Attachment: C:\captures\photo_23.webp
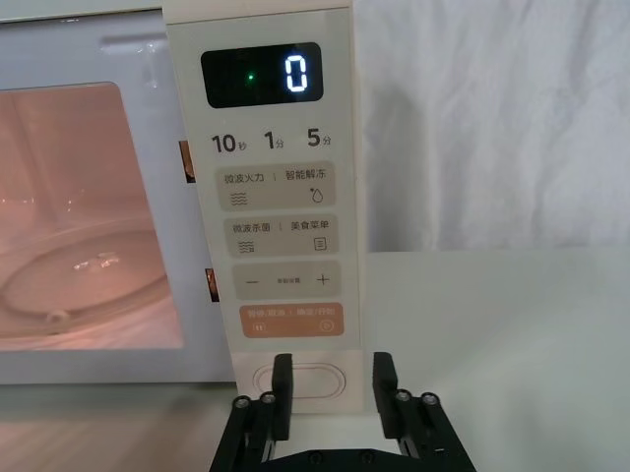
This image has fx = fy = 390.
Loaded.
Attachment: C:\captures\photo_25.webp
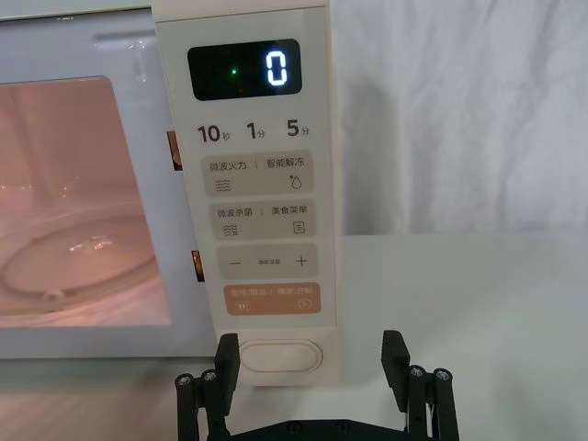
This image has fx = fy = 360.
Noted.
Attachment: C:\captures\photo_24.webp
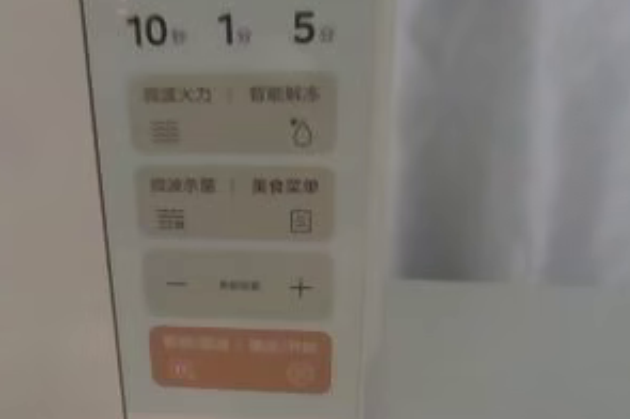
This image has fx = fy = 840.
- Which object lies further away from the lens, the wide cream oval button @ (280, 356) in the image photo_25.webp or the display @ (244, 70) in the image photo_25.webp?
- the wide cream oval button
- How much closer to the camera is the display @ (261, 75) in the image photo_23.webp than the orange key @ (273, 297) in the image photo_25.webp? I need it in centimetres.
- 5.3 centimetres
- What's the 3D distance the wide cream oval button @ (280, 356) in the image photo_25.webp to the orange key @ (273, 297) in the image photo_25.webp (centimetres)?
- about 4.7 centimetres
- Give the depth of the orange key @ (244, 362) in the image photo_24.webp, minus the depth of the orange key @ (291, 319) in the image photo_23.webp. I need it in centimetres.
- 5.1 centimetres
